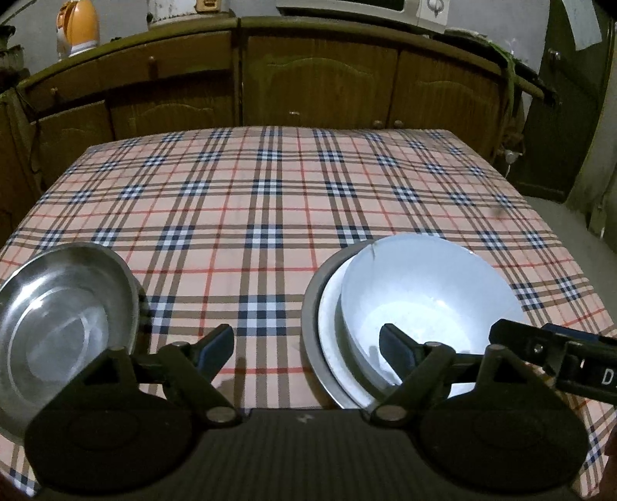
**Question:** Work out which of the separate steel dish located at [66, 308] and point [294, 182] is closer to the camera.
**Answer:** The separate steel dish located at [66, 308].

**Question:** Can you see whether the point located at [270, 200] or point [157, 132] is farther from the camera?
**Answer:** Point [157, 132].

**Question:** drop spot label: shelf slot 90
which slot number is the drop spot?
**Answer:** It's slot 90.

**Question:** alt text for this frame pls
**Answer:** Bowls on a plaid tablecloth in front of wooden cabinets, with a black gripper in the foreground.

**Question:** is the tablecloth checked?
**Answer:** Yes, it has a plaid check pattern.

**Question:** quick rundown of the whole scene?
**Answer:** A table covered with a plaid cloth has a metal bowl on the left and some nested bowls on the right. Wooden cabinets with a counter stand behind it, and black gripper parts fill the bottom of the view.

